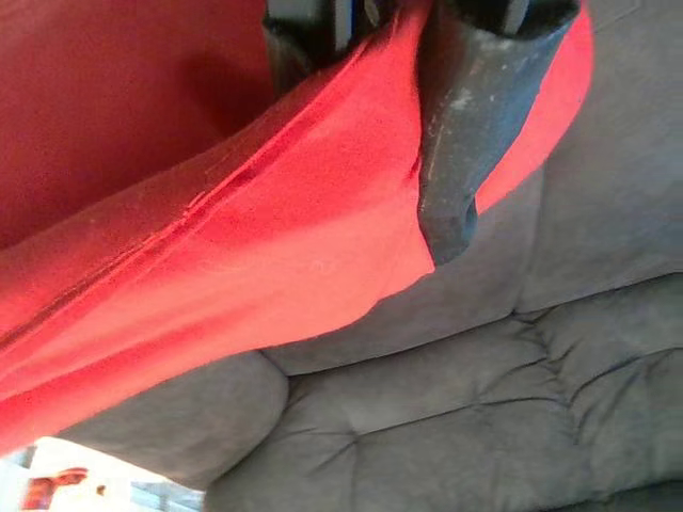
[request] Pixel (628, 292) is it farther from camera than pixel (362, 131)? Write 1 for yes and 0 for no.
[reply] 1
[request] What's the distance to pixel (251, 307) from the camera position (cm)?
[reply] 7.4 cm.
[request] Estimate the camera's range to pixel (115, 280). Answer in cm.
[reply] That's 6.0 cm.
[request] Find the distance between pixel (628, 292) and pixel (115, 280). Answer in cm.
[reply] Close to 93.0 cm.
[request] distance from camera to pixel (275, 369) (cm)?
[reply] About 78.7 cm from the camera.
